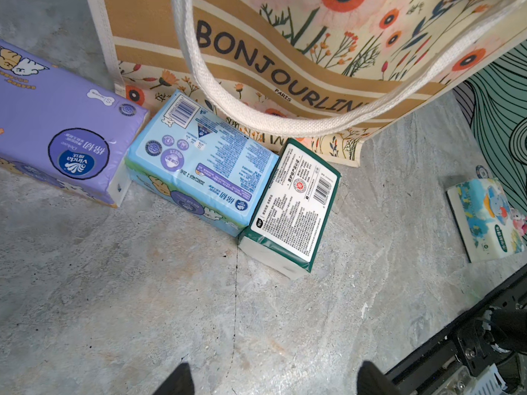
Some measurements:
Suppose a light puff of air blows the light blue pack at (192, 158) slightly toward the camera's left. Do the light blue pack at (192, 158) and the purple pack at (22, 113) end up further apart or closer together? Closer together.
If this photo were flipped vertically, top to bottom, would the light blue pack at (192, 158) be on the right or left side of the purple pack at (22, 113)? Right.
